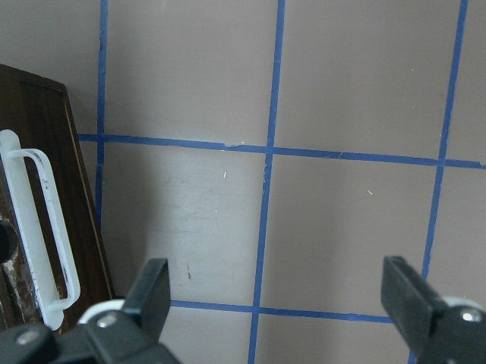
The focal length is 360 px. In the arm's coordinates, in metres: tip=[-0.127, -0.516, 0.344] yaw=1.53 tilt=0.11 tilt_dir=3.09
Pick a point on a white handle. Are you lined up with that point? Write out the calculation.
White handle: at (51, 306)
Spot straight below the gripper: (263, 184)
Gap right in the picture ≈ -0.213 m
Gap up in the picture ≈ -0.102 m
Picture right, in the arm's axes = (cos(yaw), sin(yaw)) = (cos(1.53), sin(1.53)) = (0.041, 0.999)
Picture up, in the arm's axes = (-sin(yaw), cos(yaw)) = (-0.999, 0.041)
Move = gap right * picture right + gap up * picture up = -0.213 * (0.041, 0.999) + (-0.102) * (-0.999, 0.041) = (0.093, -0.217) m
Target = tip + move = (-0.127, -0.516) + (0.093, -0.217) = (-0.034, -0.733) m
Distance to move = sqrt(0.093^2 + (-0.217)^2) = 0.236 m
Lined up (within 0.02 m)? 0.236 >= 0.02, so no
